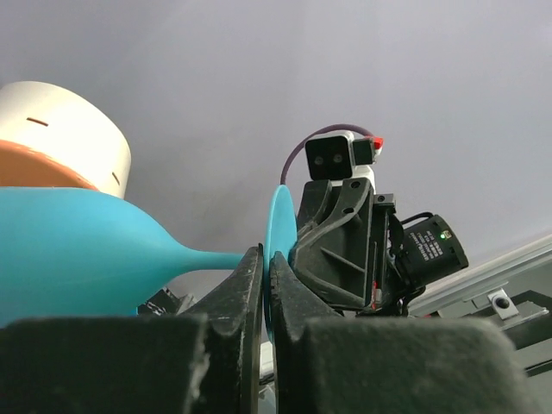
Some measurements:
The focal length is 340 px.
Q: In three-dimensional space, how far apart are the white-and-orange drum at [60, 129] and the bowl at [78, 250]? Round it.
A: Around 34 cm
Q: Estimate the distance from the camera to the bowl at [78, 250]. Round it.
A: Around 15 cm
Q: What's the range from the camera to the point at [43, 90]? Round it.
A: Around 45 cm
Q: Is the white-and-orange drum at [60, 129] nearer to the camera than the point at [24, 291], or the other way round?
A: The point at [24, 291]
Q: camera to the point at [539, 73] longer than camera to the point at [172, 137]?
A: No
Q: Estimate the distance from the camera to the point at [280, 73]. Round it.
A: Around 63 cm
